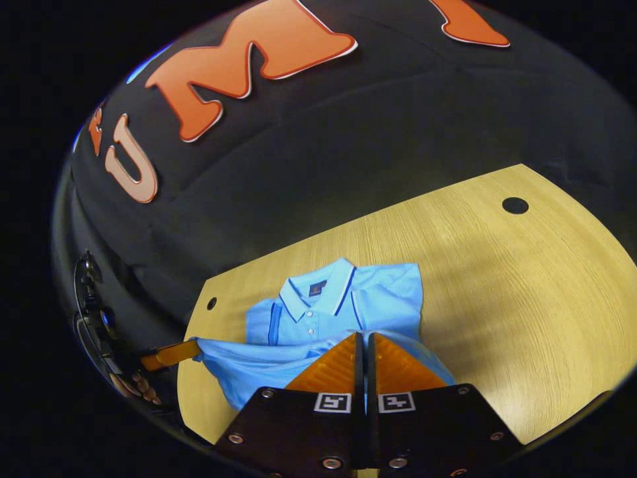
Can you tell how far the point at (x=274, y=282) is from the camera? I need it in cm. 48.1 centimeters
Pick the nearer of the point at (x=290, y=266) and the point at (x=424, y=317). the point at (x=424, y=317)
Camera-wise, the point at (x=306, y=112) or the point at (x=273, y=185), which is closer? the point at (x=306, y=112)
